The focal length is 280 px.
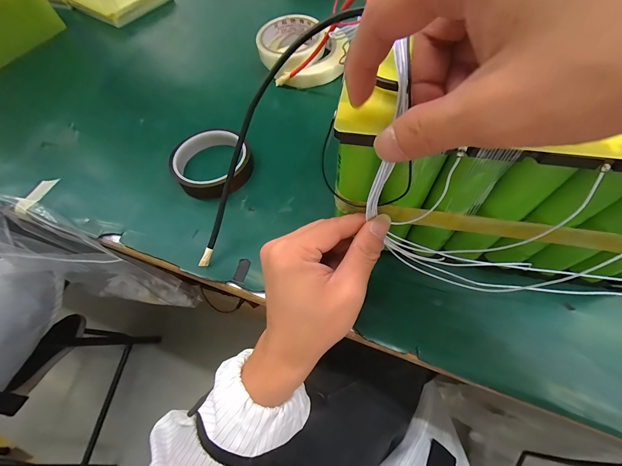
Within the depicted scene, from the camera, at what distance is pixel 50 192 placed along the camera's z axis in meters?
0.34

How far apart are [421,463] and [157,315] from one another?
100.9 centimetres

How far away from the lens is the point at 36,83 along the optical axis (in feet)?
1.56

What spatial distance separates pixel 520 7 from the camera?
77mm

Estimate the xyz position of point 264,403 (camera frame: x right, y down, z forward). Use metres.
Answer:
(-0.033, 0.121, 0.199)

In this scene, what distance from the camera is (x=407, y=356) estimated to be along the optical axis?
0.23 meters

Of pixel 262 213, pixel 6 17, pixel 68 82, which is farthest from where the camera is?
pixel 68 82

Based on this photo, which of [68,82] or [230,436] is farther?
[68,82]

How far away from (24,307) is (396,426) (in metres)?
0.63

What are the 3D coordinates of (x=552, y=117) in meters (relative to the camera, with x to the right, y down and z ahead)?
(0.070, -0.033, 0.081)

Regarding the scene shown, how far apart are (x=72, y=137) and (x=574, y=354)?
2.075 feet

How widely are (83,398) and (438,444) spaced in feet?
3.74

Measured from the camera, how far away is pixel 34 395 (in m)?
0.86

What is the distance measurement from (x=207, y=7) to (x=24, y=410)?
1.22 m

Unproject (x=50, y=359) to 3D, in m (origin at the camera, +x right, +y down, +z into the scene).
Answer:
(-0.684, 0.333, 0.737)

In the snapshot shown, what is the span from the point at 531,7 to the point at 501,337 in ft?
0.84

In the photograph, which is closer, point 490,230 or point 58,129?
point 490,230

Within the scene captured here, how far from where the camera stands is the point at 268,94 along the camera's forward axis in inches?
15.85

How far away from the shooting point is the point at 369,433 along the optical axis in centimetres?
32.1

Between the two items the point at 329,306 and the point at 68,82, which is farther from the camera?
the point at 68,82

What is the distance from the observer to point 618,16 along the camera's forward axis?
0.07 meters

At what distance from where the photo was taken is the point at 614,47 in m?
0.07

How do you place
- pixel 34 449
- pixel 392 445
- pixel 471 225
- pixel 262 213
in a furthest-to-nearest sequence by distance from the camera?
1. pixel 34 449
2. pixel 392 445
3. pixel 262 213
4. pixel 471 225
